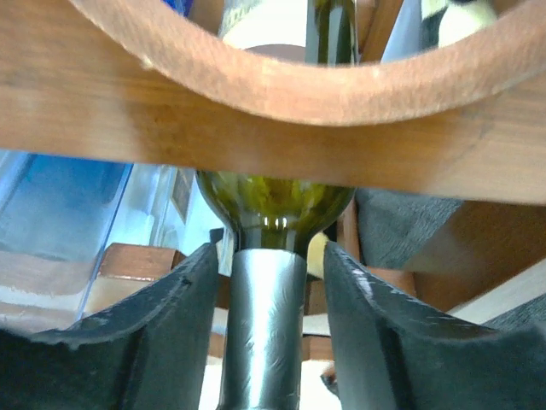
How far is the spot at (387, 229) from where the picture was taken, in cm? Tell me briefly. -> Relative to the camera, the spot at (387, 229) sits at a depth of 23.8 centimetres.
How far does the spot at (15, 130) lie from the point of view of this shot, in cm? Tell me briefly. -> The distance between the lens and the spot at (15, 130) is 6.1 centimetres.
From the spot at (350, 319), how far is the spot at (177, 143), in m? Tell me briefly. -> The straight-line distance between the spot at (350, 319) and the spot at (177, 143) is 0.065 metres.
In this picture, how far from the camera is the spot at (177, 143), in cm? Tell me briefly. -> Looking through the camera, the spot at (177, 143) is about 6.1 centimetres away.
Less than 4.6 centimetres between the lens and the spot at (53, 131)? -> nope
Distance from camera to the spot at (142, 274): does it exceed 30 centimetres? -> nope
